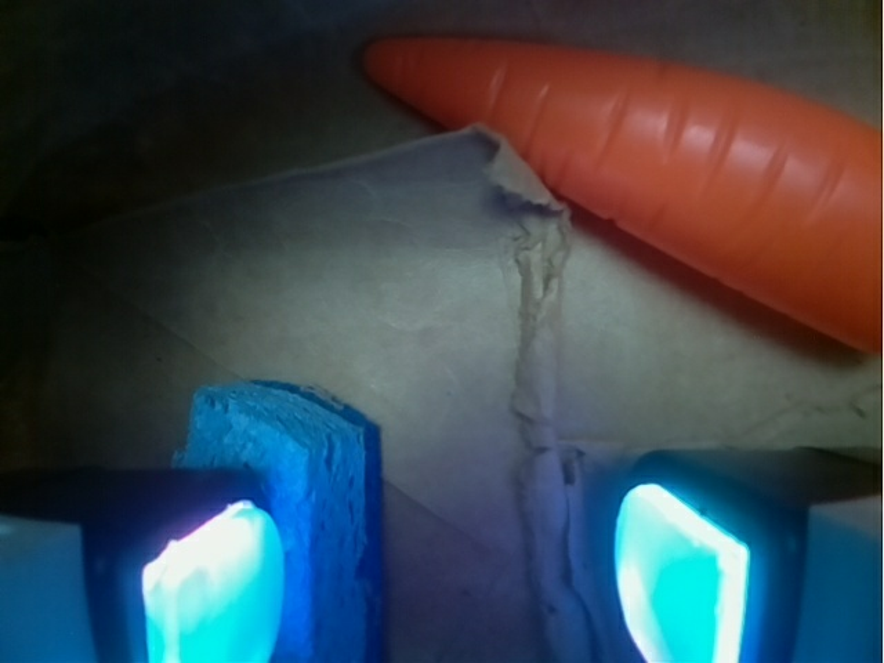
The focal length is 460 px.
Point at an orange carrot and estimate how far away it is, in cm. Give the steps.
Location: (663, 144)
Endpoints: (613, 220), (687, 68)
Span in the image = sqrt((687 - 613)^2 + (220 - 68)^2) = 169 px
True span ≈ 2.4 cm
Distance = focal length * true span / span in the image = 460 * 2.4 / 169 = 6.5 cm
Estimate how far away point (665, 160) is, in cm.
6.3
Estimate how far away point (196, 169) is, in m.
0.089
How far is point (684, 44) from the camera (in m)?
0.077
